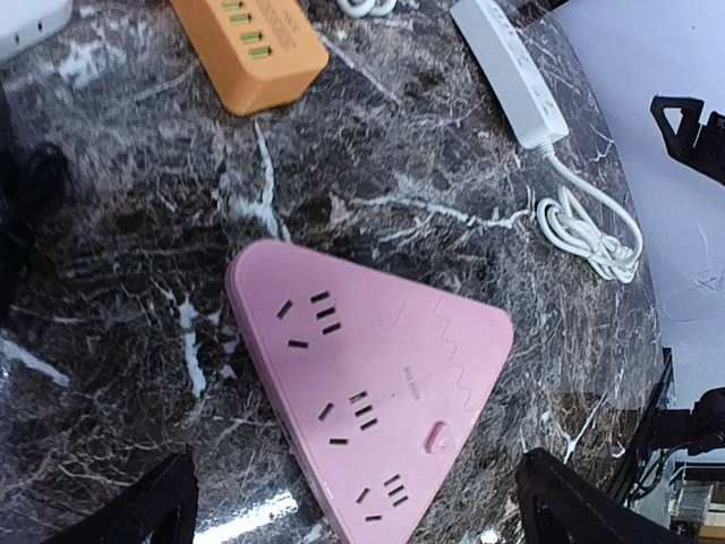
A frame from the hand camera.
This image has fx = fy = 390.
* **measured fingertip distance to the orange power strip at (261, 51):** 6.7 inches
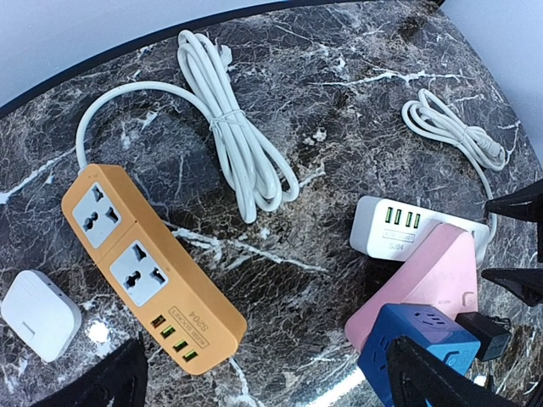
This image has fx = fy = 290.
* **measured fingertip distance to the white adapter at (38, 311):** 7.5 inches
